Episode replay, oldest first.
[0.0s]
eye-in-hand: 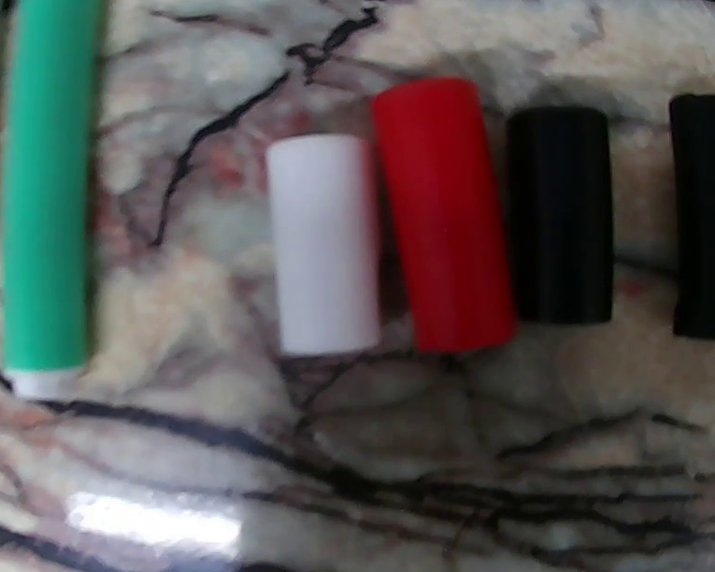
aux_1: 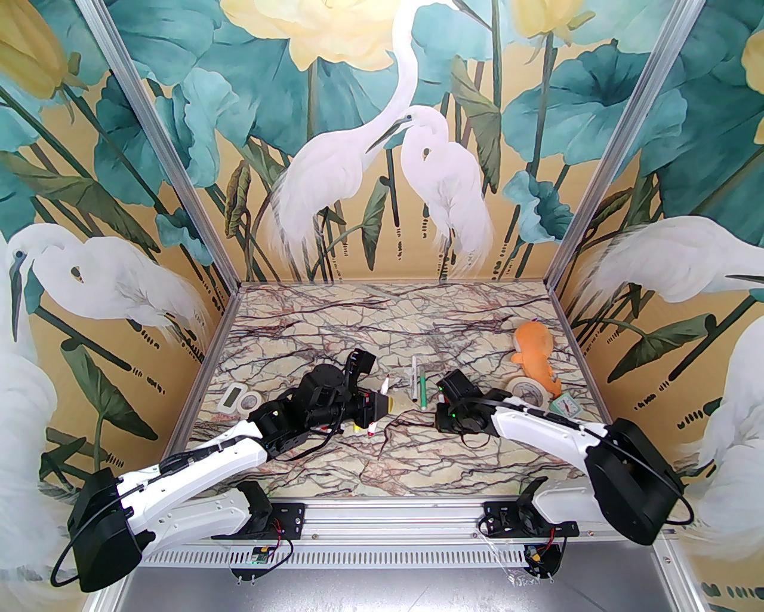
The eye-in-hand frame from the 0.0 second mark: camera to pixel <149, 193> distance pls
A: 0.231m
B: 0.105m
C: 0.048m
B
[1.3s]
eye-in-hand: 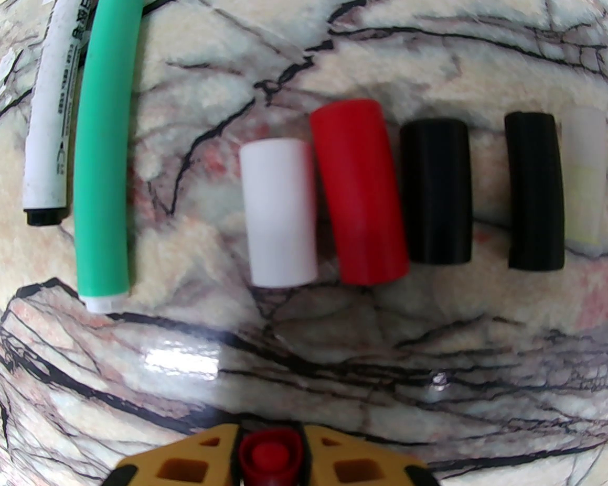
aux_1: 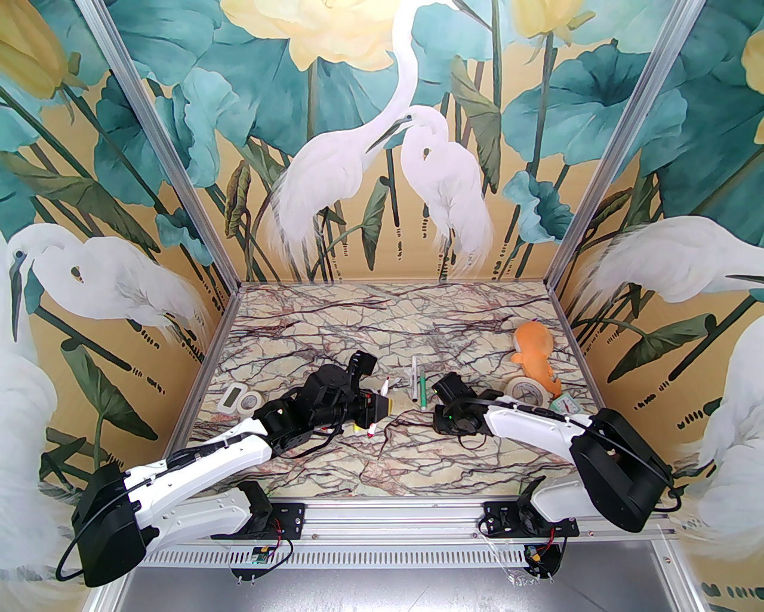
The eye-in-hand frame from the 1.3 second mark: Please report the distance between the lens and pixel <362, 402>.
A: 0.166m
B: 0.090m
B
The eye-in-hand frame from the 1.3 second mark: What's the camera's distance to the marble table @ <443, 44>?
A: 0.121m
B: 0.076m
B
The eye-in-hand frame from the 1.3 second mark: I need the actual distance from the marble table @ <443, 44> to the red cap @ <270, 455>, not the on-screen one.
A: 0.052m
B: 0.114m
B
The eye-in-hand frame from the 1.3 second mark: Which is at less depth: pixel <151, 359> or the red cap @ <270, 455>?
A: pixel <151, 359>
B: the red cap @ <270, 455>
B
